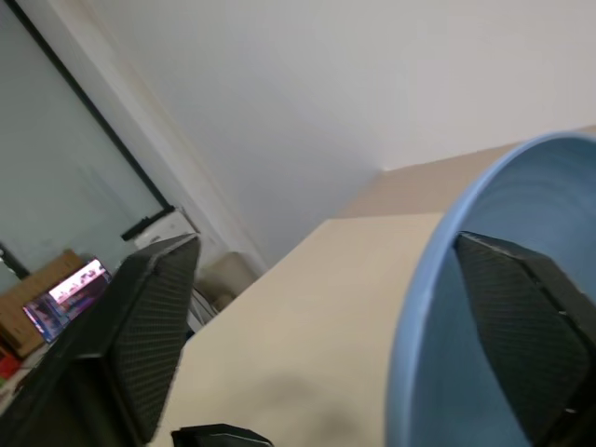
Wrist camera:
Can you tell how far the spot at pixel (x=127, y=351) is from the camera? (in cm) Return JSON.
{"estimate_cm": 6.0}
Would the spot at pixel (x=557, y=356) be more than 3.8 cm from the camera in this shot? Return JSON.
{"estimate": true}
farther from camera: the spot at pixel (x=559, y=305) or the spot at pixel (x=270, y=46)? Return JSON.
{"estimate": "spot at pixel (x=270, y=46)"}
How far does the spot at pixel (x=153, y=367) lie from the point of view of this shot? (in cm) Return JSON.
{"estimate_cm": 7.0}
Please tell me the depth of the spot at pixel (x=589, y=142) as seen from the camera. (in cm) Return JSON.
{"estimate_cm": 12.2}
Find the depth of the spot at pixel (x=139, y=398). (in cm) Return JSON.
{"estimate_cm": 6.4}
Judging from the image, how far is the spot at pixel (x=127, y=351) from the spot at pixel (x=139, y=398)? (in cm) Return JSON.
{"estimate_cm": 1.0}
